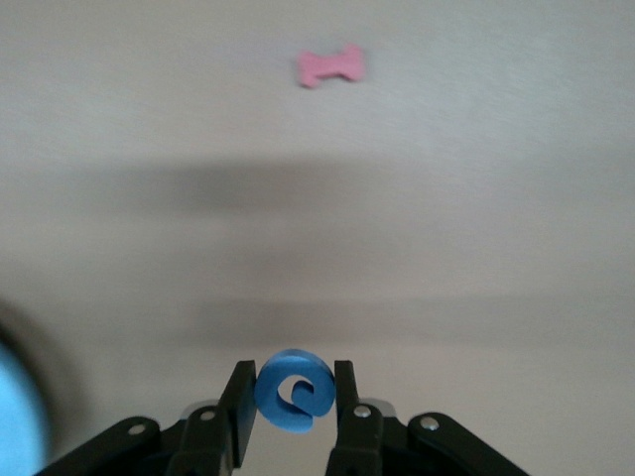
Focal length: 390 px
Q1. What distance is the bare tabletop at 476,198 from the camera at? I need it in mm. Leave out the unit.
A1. 211

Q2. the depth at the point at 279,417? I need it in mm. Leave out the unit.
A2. 148

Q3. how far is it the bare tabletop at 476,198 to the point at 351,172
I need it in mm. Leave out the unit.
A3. 70

